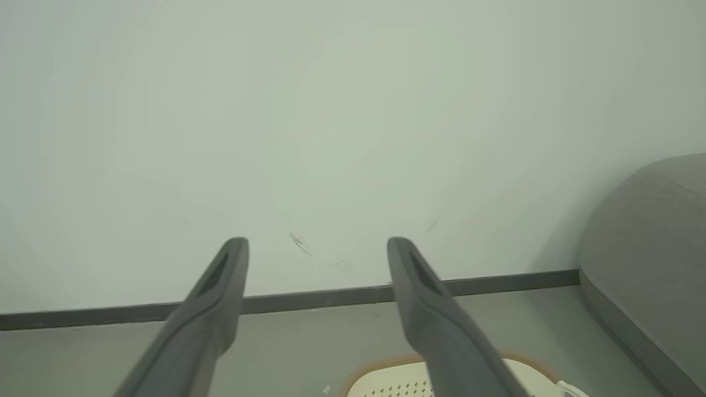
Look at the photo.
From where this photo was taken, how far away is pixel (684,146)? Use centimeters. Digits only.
64.6
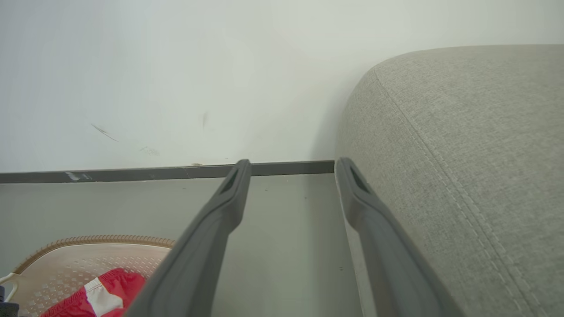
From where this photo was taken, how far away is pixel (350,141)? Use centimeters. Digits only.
30.1
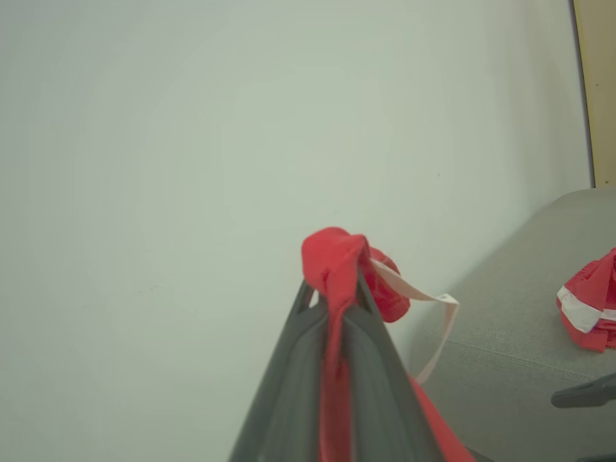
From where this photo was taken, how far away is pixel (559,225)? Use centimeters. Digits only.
78.7
